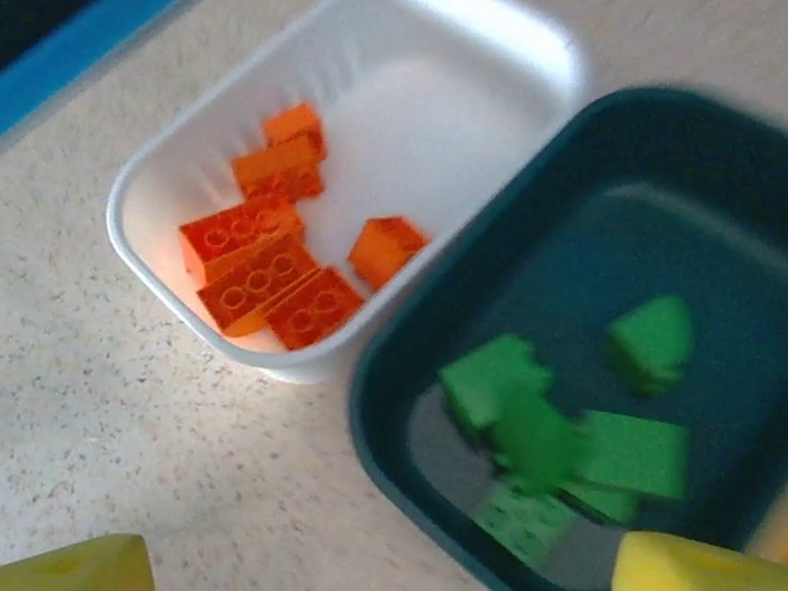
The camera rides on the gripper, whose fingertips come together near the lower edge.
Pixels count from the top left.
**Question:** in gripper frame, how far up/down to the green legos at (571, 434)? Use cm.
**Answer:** down by 7.2 centimetres

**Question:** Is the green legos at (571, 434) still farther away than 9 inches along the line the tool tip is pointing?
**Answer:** no

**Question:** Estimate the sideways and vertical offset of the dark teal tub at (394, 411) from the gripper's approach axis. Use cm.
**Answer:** right by 0.8 centimetres / down by 9.0 centimetres

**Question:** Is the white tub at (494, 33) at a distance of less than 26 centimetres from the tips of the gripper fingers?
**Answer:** no

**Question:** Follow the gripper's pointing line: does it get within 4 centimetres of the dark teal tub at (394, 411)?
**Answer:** no

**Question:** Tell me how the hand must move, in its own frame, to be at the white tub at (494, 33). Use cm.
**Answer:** right by 7.0 centimetres / up by 7.8 centimetres / forward by 33.5 centimetres

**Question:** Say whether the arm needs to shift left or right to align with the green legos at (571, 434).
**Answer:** right

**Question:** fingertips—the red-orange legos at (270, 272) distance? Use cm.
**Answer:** 25.9 centimetres

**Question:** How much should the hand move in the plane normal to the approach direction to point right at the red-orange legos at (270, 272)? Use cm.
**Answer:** left by 5.9 centimetres / down by 4.3 centimetres

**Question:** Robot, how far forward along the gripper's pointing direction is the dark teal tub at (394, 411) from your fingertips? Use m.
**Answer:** 0.181 metres

